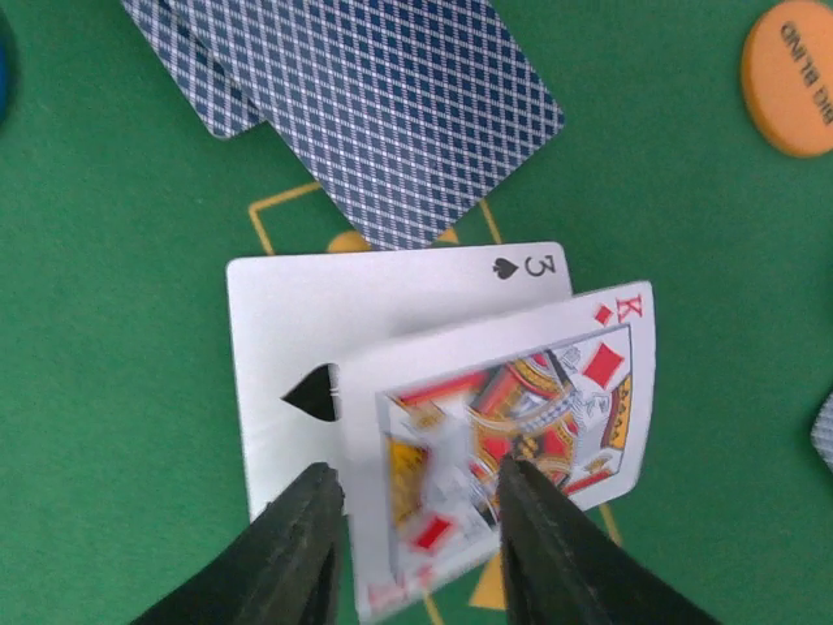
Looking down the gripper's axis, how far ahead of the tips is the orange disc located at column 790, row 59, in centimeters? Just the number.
10.6
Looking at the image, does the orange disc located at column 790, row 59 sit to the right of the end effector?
Yes.
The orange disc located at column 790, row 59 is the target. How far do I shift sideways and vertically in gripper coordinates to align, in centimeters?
right 11.6, then up 7.4
